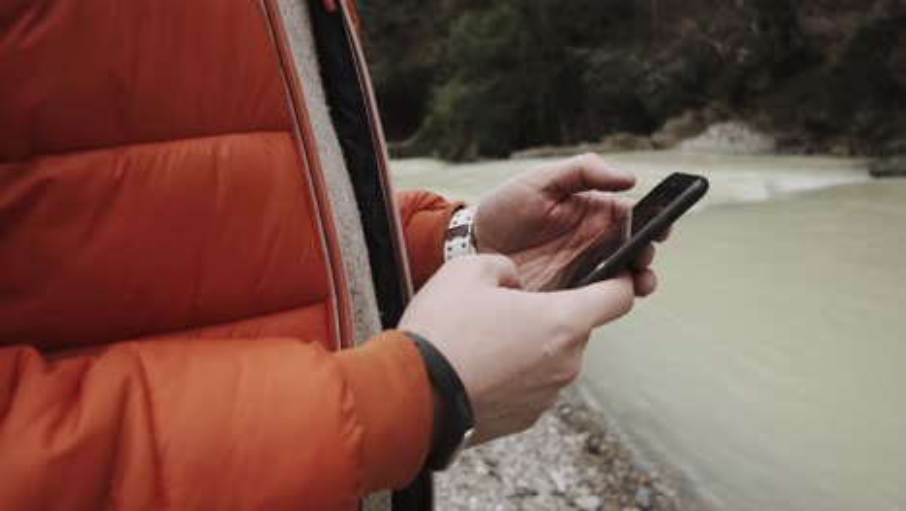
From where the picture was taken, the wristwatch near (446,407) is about 51.5 cm away.
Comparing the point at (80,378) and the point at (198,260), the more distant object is the point at (198,260).
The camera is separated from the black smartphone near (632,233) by 64.3 cm.
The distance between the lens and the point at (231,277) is 59.7 cm.
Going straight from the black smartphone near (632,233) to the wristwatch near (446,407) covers 19.9 cm.
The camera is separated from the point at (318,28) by 70.2 cm.
